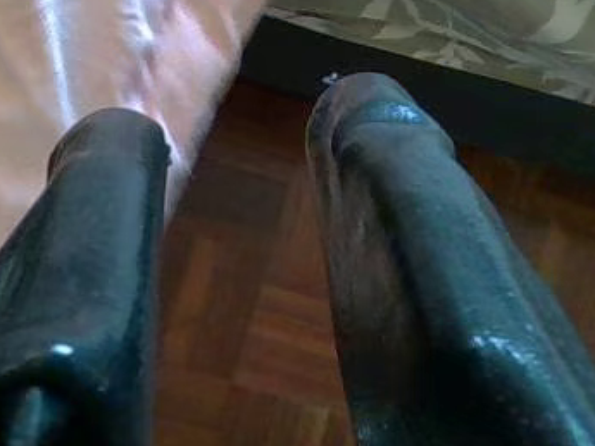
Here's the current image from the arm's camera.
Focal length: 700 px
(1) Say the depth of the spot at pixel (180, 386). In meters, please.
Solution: 0.711
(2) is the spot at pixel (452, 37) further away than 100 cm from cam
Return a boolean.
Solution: False
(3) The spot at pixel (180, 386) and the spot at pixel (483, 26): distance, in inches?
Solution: 18.4
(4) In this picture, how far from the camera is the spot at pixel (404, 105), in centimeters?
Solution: 8.7
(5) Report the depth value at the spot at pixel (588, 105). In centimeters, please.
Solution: 56.2
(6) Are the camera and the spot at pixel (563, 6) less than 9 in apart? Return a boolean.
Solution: False
